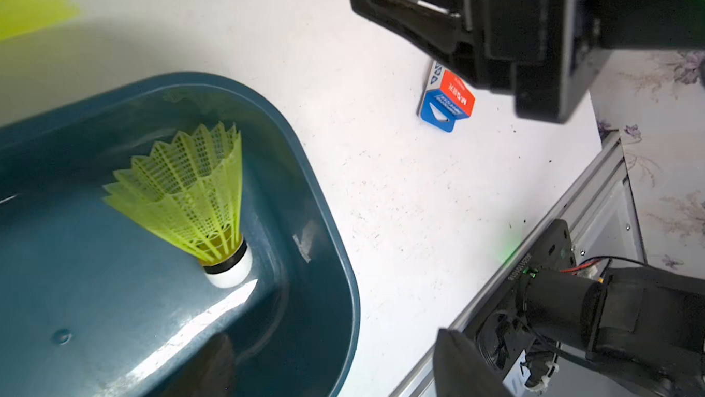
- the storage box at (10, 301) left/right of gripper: left
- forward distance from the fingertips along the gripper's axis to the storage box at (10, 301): 1.9 inches
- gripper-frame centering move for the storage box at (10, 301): 5.8 inches to the left and 1.5 inches down
